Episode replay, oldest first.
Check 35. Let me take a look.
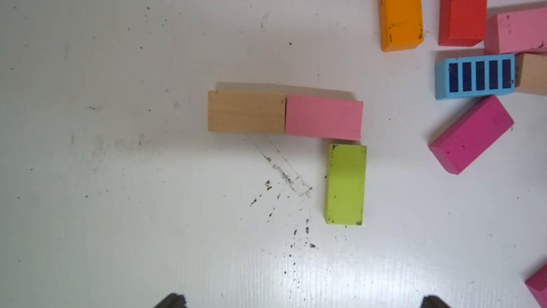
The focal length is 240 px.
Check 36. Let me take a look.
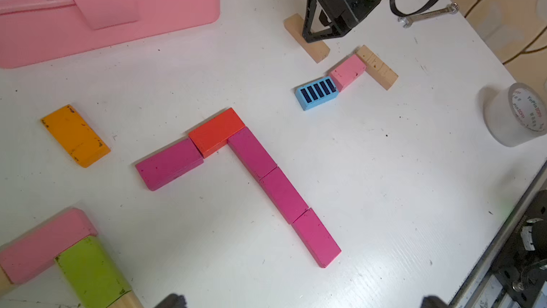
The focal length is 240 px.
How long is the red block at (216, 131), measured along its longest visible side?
About 0.058 m, I think.
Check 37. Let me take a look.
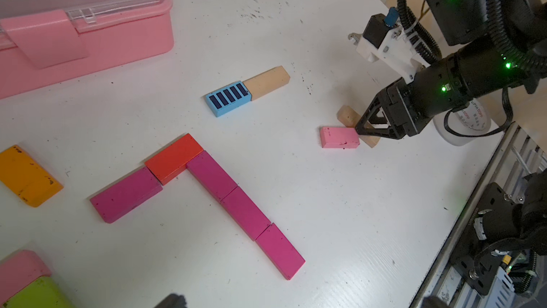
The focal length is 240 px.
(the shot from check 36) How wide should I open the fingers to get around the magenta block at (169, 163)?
The magenta block at (169, 163): about 0.032 m.
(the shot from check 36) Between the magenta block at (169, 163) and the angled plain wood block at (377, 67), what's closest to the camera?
The magenta block is in front.
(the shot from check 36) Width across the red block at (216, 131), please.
Around 0.033 m, I'd say.
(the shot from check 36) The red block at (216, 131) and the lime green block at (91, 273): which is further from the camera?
The red block sits farther back.
